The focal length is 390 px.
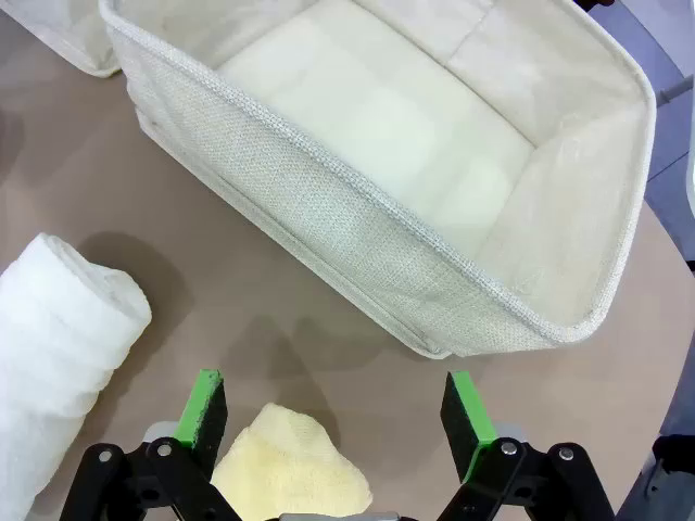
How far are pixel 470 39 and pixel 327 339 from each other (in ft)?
0.834

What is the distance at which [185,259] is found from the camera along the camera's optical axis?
0.234 meters

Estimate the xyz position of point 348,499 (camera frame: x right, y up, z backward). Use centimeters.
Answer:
(0.0, -11.4, -17.1)

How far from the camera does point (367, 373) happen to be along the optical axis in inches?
9.79

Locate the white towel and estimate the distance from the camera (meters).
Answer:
(60, 338), 0.154 meters

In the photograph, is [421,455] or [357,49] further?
[357,49]

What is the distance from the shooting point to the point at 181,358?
22.6cm

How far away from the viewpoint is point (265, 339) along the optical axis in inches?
9.39

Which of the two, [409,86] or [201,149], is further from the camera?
[409,86]

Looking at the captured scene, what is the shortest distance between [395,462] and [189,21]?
1.062ft

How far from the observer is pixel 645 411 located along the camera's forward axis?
29.8 cm

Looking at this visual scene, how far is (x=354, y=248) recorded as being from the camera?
17.8cm

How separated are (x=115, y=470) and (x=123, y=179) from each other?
0.695ft

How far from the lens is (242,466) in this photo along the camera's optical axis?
0.175 metres

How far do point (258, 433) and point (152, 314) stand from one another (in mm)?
106

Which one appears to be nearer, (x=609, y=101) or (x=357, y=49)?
(x=609, y=101)

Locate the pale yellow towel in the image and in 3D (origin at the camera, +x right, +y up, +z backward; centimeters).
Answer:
(288,468), at (-2.8, -9.3, -16.6)

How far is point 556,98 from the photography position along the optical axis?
0.260 meters

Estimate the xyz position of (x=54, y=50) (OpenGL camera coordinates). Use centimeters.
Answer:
(-24.3, 18.1, -22.3)
